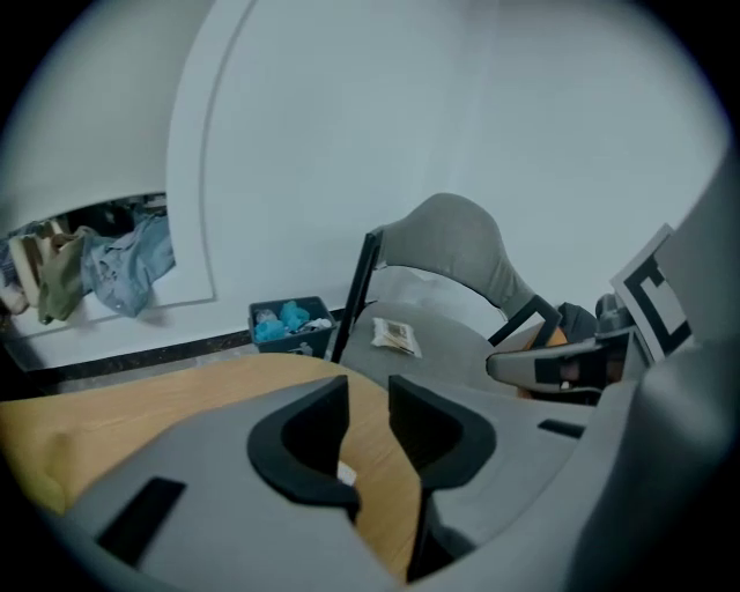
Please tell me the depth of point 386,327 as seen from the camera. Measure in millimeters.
344 millimeters
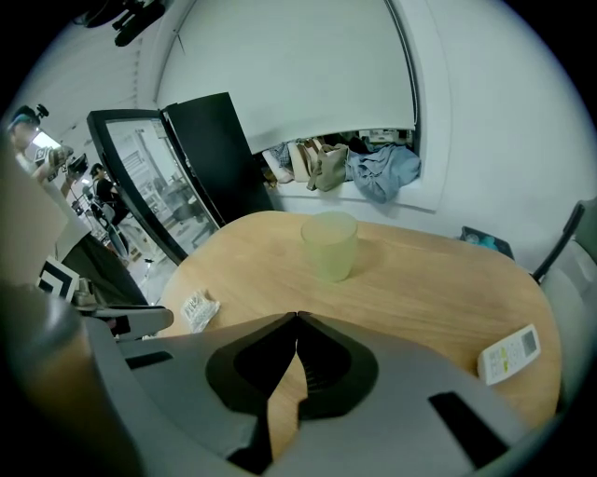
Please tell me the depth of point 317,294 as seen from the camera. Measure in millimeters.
225 millimeters
